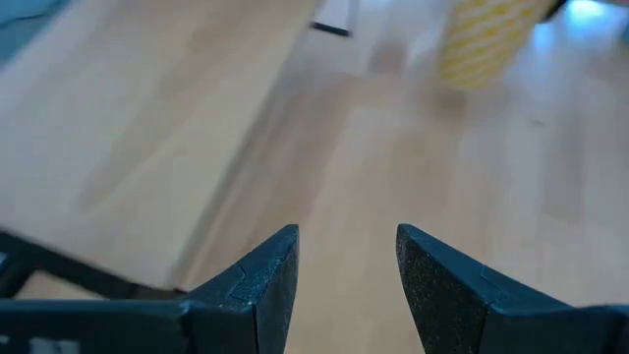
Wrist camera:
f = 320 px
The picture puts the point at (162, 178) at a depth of 19.9 cm.
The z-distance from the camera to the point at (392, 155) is 37.7 cm.
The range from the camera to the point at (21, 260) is 14.7 cm.
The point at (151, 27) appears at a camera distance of 25.7 cm.
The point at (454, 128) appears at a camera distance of 39.4 cm.
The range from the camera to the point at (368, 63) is 44.0 cm.
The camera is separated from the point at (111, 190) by 19.5 cm.
